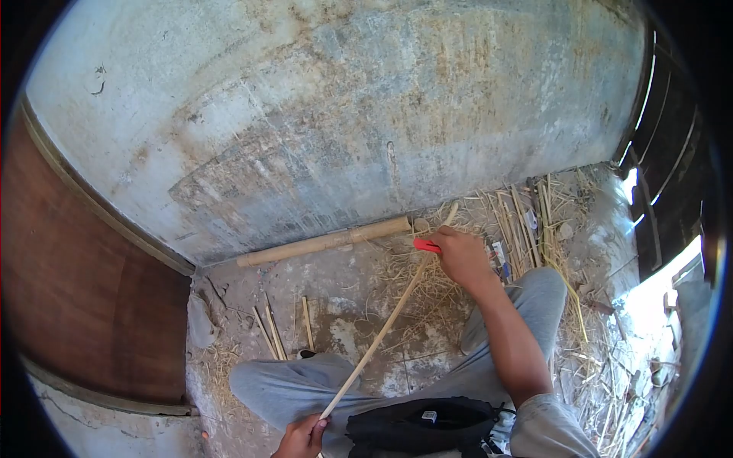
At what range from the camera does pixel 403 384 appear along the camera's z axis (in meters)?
0.676

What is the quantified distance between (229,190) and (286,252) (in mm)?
377

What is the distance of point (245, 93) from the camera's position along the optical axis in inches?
19.37

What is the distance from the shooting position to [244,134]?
1.965ft

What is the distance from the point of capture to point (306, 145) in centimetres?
67.6

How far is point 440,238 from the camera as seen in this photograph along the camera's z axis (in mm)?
393

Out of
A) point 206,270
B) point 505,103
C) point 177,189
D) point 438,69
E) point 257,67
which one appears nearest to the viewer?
point 257,67

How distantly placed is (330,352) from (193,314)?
0.770 m

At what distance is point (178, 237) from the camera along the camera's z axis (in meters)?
0.917

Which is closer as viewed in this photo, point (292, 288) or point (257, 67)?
point (257, 67)

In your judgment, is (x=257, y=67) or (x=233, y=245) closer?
(x=257, y=67)

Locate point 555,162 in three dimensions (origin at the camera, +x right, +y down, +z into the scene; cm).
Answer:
(97.5, -33.2, 82.6)

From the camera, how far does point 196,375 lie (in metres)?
0.846

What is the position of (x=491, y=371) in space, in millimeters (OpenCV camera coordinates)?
(241, 257, 320)

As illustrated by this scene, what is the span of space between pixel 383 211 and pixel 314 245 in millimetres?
324

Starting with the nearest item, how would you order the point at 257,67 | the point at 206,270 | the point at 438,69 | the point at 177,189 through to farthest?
the point at 257,67, the point at 438,69, the point at 177,189, the point at 206,270

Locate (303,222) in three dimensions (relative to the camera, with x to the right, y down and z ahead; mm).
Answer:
(-236, -30, 984)

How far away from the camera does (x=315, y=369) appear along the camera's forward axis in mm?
533

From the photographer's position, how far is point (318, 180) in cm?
79.8

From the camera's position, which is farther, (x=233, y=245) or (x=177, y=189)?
(x=233, y=245)

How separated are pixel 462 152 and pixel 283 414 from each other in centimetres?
93.0

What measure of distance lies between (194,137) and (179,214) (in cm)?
42.5

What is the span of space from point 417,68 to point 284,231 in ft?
2.710
